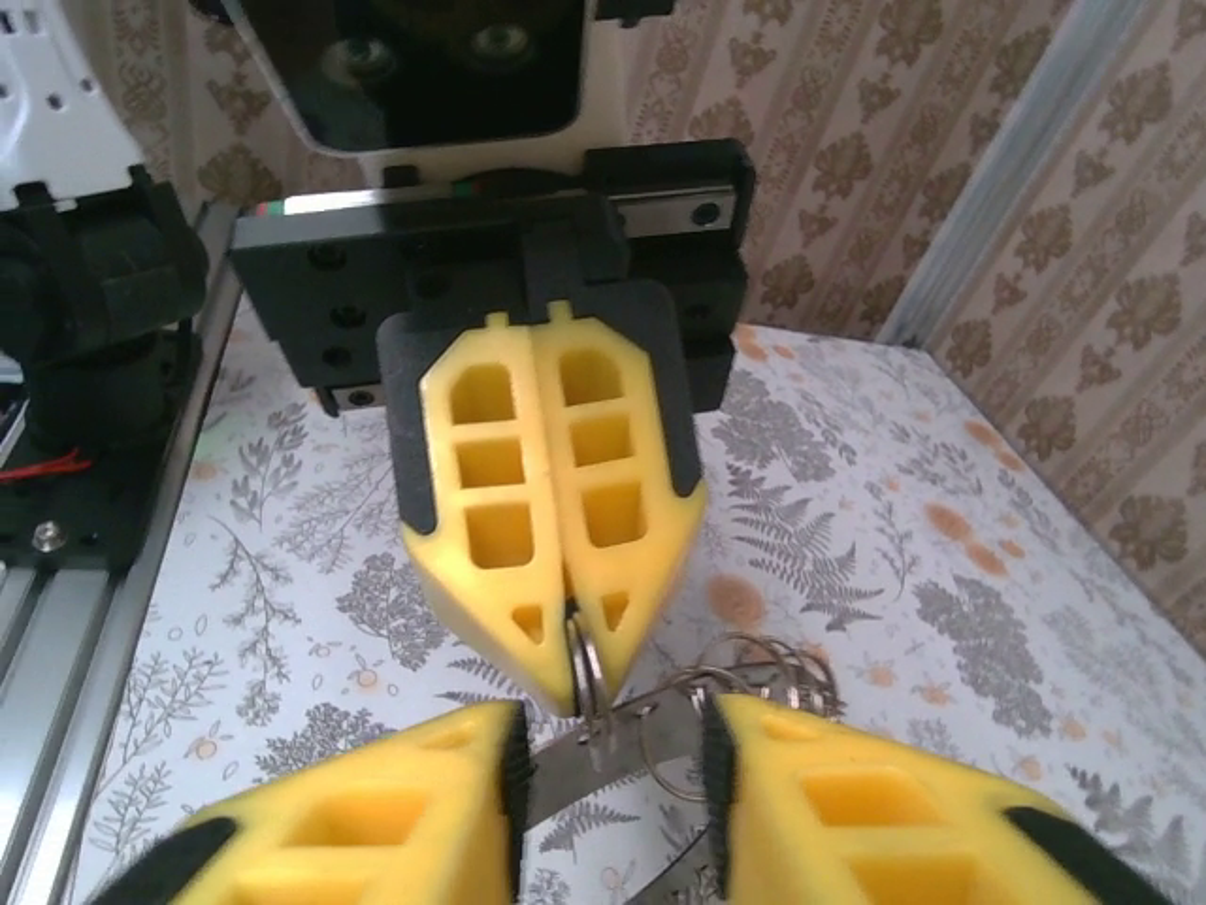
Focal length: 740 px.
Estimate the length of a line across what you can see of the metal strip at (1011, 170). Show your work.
True size ≈ 5.7 cm
Edge pixels: (984, 155), (1030, 182)
Size in pixels = sqrt((1030 - 984)^2 + (182 - 155)^2) = 53 px
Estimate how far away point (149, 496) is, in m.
0.39
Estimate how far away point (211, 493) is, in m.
0.41
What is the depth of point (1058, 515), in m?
0.65
